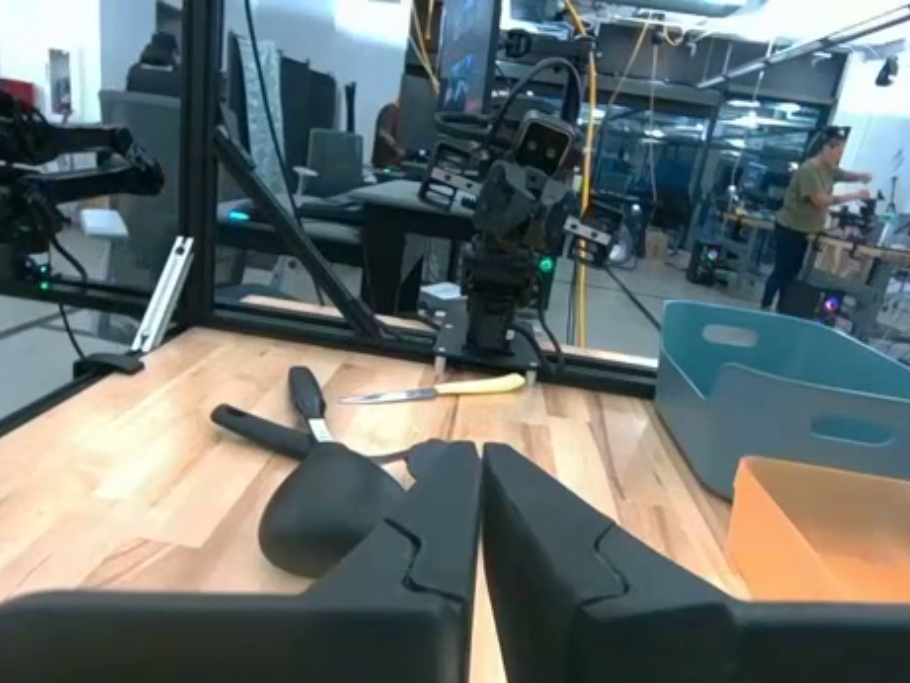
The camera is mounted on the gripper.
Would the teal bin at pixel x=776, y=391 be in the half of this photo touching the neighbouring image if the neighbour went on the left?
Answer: no
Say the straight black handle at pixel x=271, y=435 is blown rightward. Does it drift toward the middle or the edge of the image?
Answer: the middle
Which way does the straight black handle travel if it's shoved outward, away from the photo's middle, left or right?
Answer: left
